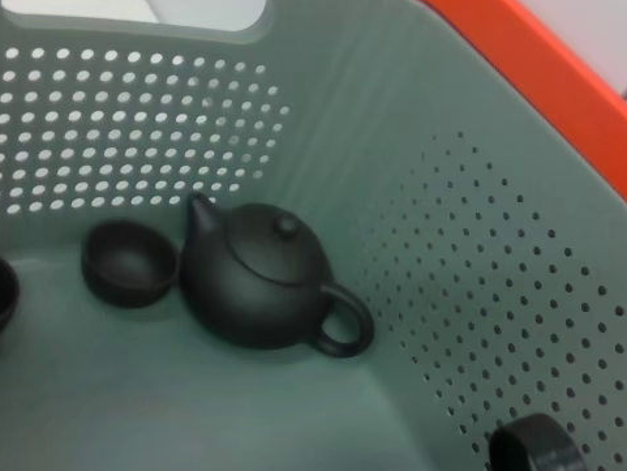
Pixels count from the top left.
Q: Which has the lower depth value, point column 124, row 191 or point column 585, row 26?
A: point column 585, row 26
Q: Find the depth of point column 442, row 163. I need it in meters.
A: 0.379
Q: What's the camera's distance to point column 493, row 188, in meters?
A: 0.354
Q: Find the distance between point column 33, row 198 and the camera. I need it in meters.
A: 0.372
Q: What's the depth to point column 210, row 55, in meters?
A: 0.363
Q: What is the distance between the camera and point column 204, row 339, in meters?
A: 0.400
